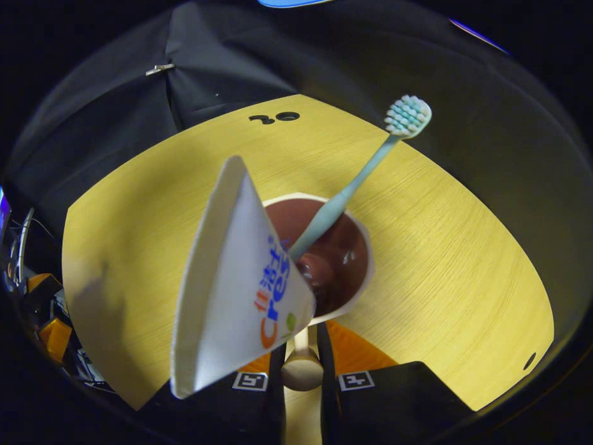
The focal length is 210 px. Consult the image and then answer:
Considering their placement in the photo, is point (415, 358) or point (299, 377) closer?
point (299, 377)

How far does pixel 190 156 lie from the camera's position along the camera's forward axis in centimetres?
39.4

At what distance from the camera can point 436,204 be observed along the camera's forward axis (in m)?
0.275

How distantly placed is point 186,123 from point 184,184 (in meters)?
0.593

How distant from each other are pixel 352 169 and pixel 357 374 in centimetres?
32.6

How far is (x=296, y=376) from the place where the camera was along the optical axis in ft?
0.227

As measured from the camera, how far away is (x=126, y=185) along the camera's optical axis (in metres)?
0.365

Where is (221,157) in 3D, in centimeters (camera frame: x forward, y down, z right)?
(37.7, -14.9, -15.2)

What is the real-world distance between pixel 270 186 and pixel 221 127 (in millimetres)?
297

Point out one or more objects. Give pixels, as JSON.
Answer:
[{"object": "toothpaste tube", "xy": [235, 274]}, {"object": "cup", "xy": [340, 245]}, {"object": "toothbrush", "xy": [355, 178]}]

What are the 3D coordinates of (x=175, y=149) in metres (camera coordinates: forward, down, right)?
(0.425, -0.213, -0.308)

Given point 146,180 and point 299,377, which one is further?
point 146,180

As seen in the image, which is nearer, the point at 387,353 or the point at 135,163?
the point at 387,353

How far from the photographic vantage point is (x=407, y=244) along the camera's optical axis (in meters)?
0.244

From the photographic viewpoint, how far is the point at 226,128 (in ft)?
1.472

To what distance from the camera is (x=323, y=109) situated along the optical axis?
0.462m

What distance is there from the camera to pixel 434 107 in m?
0.210

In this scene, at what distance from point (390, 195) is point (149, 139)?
104.2cm
